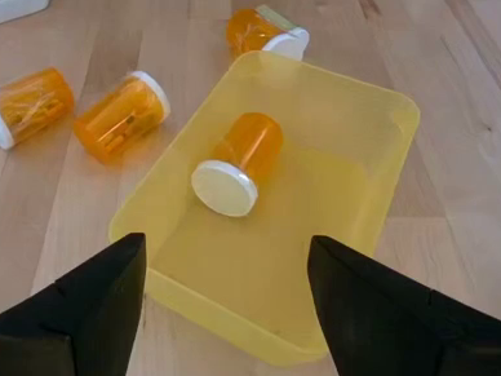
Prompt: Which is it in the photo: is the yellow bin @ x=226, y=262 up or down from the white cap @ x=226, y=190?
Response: down

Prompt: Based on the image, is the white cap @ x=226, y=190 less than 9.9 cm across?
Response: Yep

